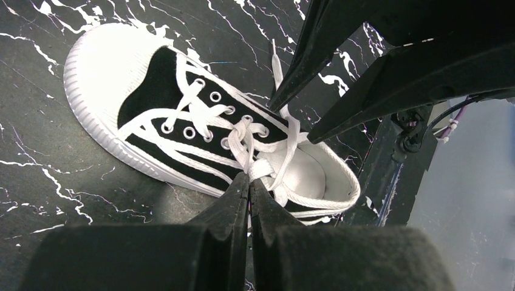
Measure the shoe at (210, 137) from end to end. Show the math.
Physical size ≈ 22.3 cm
Endpoints: (69, 55), (340, 212)
Size in pixels = √((340 − 69)² + (212 − 55)²) = 313 px
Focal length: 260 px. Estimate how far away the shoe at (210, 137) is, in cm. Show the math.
Depth = focal length × physical size ÷ size in pixels = 260 × 22.3 ÷ 313 = 18.5 cm
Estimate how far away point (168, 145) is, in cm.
18.4
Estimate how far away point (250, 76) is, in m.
0.27
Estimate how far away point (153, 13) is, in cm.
23.1
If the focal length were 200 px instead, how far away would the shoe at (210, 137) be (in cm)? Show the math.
Depth = focal length × physical size ÷ size in pixels = 200 × 22.3 ÷ 313 = 14.2 cm
